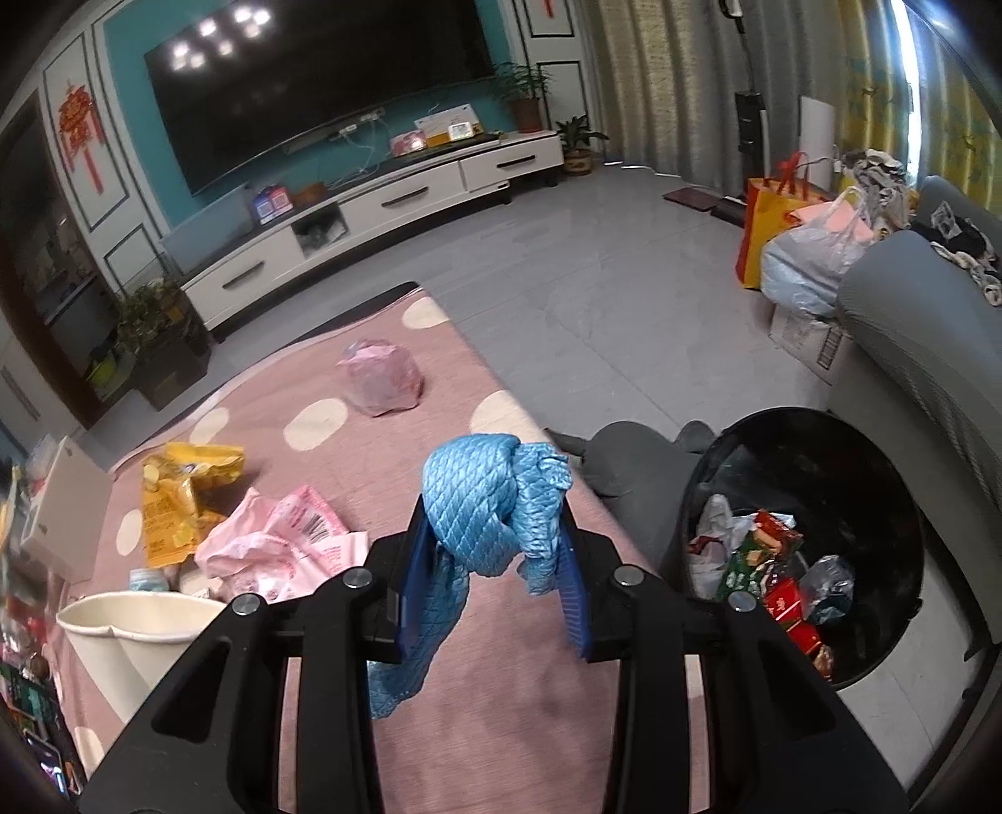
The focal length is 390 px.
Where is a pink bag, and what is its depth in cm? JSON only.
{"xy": [381, 377], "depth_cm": 31.6}
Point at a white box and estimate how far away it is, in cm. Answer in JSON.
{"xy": [819, 343], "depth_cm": 69.9}
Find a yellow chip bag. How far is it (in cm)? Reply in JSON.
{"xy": [175, 524], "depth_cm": 24.4}
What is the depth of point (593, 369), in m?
0.92
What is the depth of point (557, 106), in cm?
181.6
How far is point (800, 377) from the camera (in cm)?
75.1
